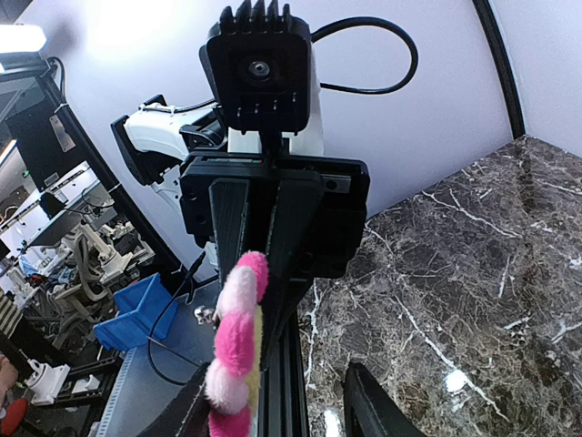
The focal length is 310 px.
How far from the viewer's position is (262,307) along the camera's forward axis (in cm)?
11.1

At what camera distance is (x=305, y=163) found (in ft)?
0.54

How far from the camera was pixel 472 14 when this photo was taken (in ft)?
1.79

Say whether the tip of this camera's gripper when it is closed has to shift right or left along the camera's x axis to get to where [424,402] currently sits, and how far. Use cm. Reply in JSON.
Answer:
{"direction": "right", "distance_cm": 17.6}

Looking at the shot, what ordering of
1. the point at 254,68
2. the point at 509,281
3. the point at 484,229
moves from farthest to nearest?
1. the point at 484,229
2. the point at 509,281
3. the point at 254,68

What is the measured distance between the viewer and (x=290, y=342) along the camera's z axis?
51.9cm

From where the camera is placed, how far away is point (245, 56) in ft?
0.33

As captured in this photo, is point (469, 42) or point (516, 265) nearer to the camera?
point (516, 265)

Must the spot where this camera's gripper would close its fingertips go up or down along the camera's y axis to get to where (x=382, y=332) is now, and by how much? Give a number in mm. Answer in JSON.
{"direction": "down", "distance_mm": 123}

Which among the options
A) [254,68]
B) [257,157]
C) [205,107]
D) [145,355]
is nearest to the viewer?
[254,68]

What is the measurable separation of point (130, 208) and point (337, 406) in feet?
2.11

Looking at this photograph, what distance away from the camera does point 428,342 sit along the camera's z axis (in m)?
0.38

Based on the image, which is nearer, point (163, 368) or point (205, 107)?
point (205, 107)

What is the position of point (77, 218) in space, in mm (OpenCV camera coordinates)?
(-666, 0, 864)

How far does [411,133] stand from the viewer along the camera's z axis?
66.9 centimetres

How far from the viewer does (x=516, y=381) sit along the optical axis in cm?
26.3

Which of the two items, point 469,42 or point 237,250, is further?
point 469,42

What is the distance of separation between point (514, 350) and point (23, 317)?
10.883ft

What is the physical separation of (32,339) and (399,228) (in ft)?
10.21

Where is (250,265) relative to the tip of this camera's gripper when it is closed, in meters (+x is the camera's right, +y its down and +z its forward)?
(-0.011, -0.037, 0.006)

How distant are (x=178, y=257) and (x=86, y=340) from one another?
2.41m

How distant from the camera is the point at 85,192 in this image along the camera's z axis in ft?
2.64

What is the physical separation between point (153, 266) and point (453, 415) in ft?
2.68

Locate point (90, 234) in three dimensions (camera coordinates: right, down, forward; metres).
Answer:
(-0.848, 0.068, 1.197)

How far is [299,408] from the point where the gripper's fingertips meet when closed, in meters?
0.38

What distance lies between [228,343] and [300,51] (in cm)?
9.4

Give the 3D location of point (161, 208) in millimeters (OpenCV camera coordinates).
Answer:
(-306, -28, 746)
